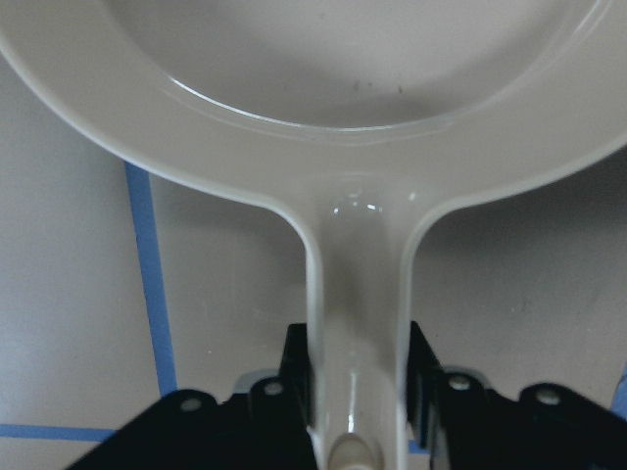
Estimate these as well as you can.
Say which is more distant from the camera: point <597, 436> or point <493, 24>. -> point <493, 24>
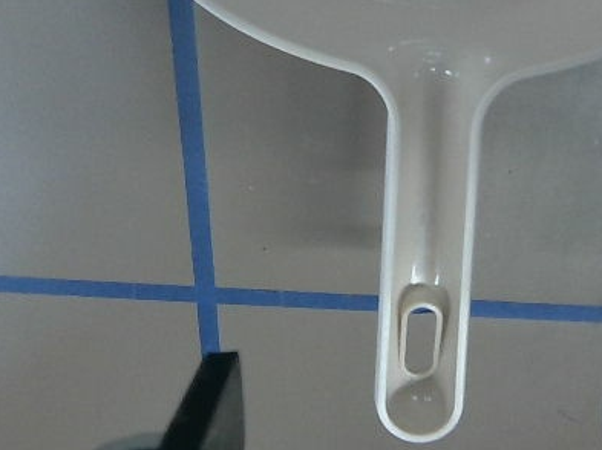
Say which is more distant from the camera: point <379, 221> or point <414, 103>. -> point <379, 221>
